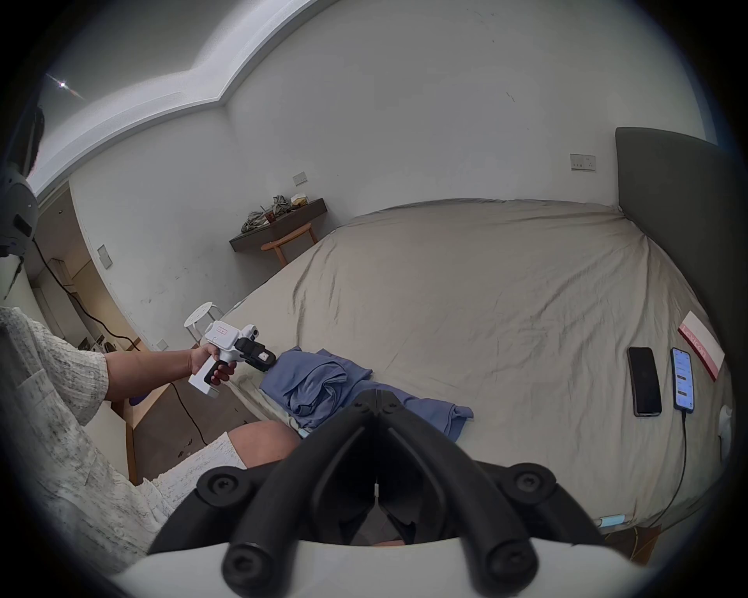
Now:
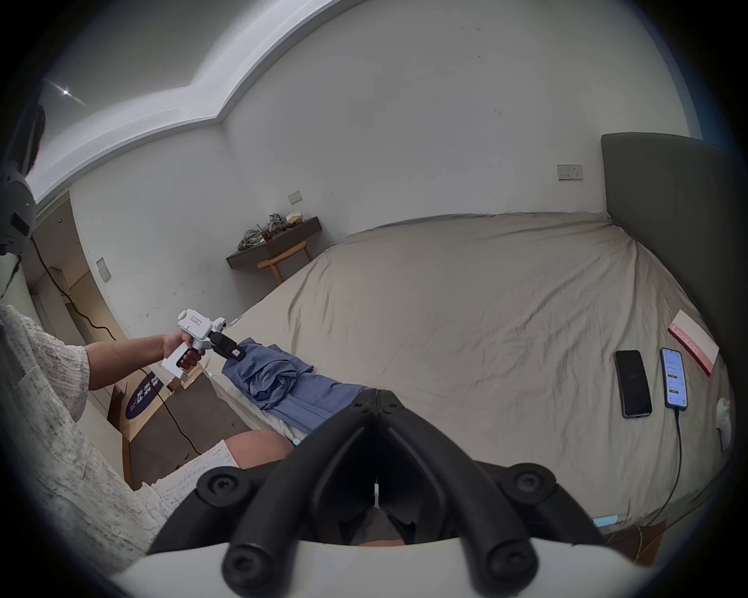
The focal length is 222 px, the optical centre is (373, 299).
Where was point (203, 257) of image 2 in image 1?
[205, 241]
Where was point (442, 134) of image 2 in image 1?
[453, 116]
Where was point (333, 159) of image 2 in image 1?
[339, 140]
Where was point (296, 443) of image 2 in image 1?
[302, 434]
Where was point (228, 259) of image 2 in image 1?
[231, 242]
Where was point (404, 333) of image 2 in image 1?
[415, 319]
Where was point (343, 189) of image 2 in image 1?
[350, 170]
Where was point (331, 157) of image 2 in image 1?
[337, 138]
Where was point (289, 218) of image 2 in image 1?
[293, 200]
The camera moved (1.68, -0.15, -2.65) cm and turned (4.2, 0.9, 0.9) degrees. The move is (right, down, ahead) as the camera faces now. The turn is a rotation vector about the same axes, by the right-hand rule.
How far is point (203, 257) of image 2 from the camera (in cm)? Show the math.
In image 1: (205, 241)
Lens distortion: too large to triangulate
Depth by eye ≈ 183.8 cm
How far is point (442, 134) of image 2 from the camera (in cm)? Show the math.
In image 1: (453, 116)
Lens distortion: too large to triangulate
Depth by eye ≈ 108.4 cm
